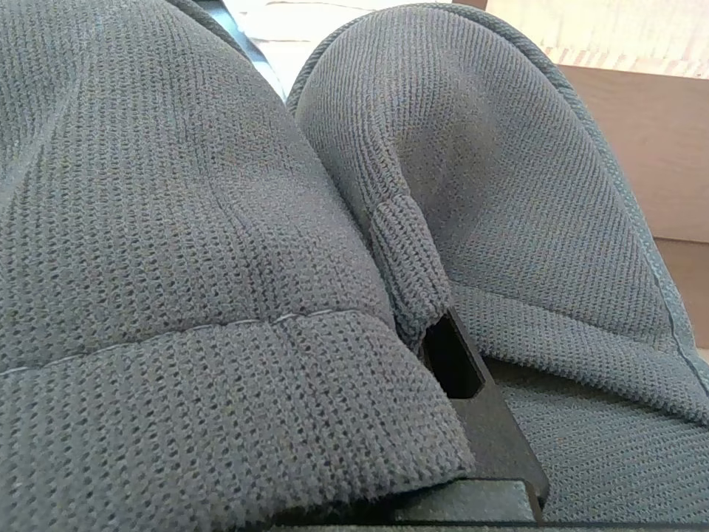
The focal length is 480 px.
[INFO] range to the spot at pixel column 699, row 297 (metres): 1.123
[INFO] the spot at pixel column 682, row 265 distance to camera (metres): 1.201
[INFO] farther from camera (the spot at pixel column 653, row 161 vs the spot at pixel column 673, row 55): spot at pixel column 653, row 161
